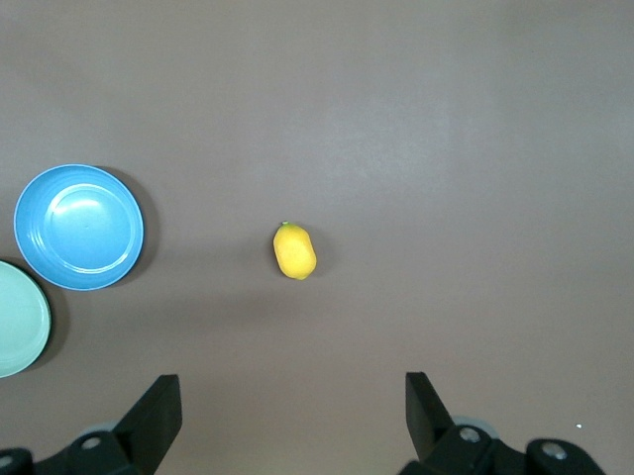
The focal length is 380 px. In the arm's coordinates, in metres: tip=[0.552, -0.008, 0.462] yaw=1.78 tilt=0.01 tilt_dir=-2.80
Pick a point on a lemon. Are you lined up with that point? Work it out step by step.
Lemon: pixel (294, 250)
Going straight down, the gripper lands at: (309, 248)
Offset right in the image ≈ -0.022 m
Offset up in the image ≈ -0.002 m
Image right, in the arm's axes = (cos(yaw), sin(yaw)) = (cos(1.78), sin(1.78)) = (-0.208, 0.978)
Image up, in the arm's axes = (-sin(yaw), cos(yaw)) = (-0.978, -0.208)
Move = offset right × image right + offset up × image up = -0.022 × (-0.208, 0.978) + (-0.002) × (-0.978, -0.208) = (0.007, -0.021) m
New position = tip + move = (0.552, -0.008) + (0.007, -0.021) = (0.559, -0.029) m
Length of the move = √(0.007² + (-0.021)²) = 0.022 m
Lined up (within 0.02 m)? 0.022 ≥ 0.02, so no
